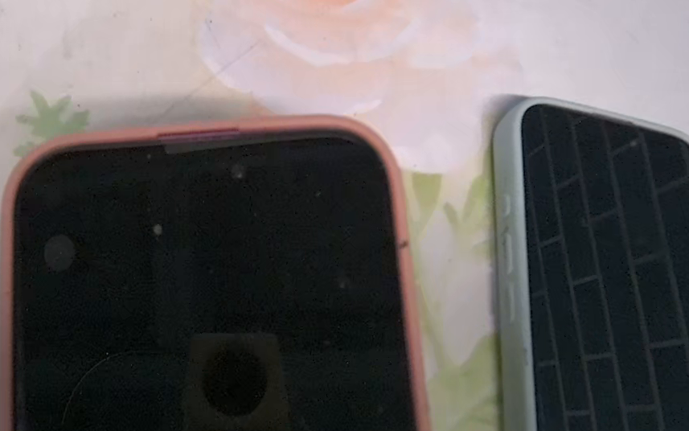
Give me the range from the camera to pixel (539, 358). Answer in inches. Depth: 6.2in.
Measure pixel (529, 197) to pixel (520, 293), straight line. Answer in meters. Roughly 0.028m.
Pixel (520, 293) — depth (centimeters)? Estimated at 16.2cm.
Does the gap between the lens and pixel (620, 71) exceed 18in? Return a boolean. false
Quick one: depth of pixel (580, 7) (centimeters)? Estimated at 22.7cm.
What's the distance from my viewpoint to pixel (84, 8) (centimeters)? Somewhere near 14.3cm.
